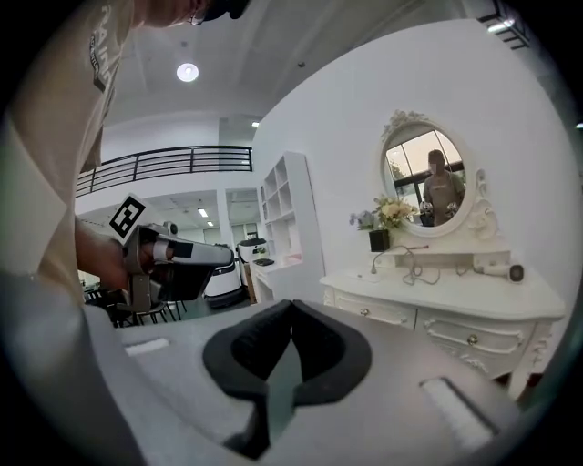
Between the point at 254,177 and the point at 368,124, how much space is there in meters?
3.059

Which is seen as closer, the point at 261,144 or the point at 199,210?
the point at 261,144

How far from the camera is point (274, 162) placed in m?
2.166

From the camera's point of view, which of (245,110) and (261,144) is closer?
(261,144)

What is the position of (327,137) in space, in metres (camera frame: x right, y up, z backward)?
(0.320, 0.854, -1.086)

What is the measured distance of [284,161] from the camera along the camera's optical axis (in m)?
1.352

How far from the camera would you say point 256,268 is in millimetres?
1593

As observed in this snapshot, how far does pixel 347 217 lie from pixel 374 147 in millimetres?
557

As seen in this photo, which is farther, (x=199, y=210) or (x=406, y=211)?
(x=199, y=210)

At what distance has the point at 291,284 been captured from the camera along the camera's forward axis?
1263 mm

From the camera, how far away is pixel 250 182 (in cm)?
327.1

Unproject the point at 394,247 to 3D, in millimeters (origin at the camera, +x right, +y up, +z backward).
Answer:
(622, -92, -718)

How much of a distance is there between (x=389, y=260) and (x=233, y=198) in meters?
4.045

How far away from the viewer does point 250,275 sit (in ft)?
7.039

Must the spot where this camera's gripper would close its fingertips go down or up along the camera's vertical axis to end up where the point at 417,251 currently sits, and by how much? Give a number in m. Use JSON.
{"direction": "down", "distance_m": 0.047}

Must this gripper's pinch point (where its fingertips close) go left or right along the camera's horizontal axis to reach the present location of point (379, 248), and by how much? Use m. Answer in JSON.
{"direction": "right", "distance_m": 0.511}

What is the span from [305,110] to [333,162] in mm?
826

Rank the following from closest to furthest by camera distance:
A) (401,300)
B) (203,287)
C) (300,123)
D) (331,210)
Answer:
(203,287)
(401,300)
(331,210)
(300,123)

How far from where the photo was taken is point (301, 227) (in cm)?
135.1

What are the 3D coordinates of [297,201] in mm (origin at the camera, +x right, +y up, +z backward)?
(53, 305, -1360)

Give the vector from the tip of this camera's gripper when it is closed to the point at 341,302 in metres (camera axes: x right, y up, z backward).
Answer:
(0.255, -0.306, -0.525)

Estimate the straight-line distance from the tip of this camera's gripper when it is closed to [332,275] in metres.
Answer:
0.748

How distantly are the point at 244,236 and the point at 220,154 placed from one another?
2.604m

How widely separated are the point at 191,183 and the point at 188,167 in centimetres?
50.2

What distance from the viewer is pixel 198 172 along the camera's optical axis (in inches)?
108.41

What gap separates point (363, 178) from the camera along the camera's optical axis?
867 millimetres

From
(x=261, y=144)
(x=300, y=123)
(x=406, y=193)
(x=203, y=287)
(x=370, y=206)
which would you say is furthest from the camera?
(x=261, y=144)
